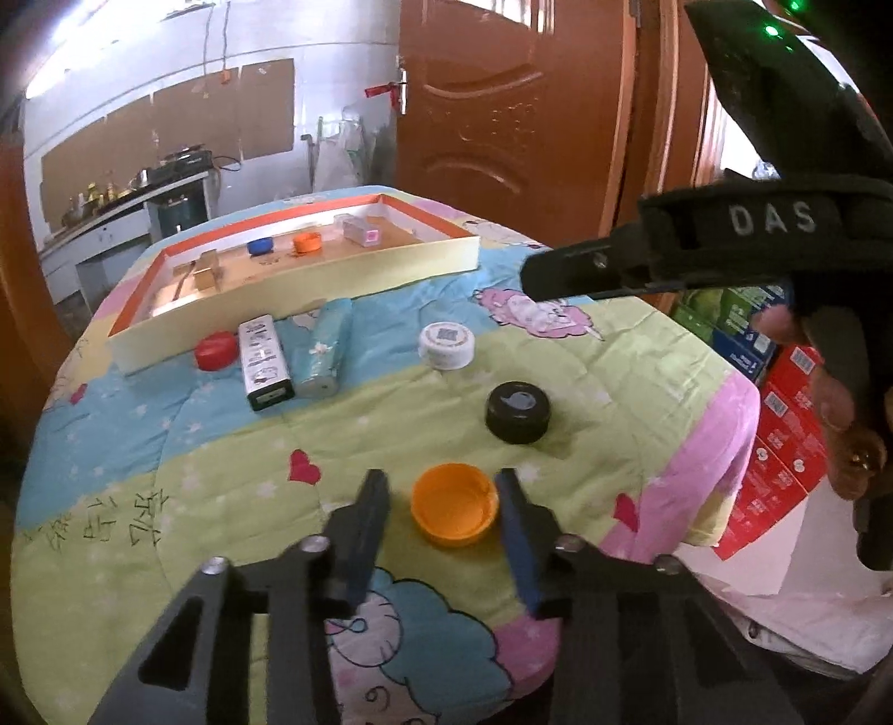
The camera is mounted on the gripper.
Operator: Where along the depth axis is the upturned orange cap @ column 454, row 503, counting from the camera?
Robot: roughly 118 millimeters
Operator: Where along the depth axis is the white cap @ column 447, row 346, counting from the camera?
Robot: roughly 176 millimeters
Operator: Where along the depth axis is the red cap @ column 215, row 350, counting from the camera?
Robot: roughly 173 millimeters
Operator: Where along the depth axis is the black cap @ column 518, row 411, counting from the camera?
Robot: roughly 144 millimeters
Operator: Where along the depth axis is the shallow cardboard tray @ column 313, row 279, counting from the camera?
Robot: roughly 213 millimeters
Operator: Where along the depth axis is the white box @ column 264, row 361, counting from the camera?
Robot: roughly 167 millimeters
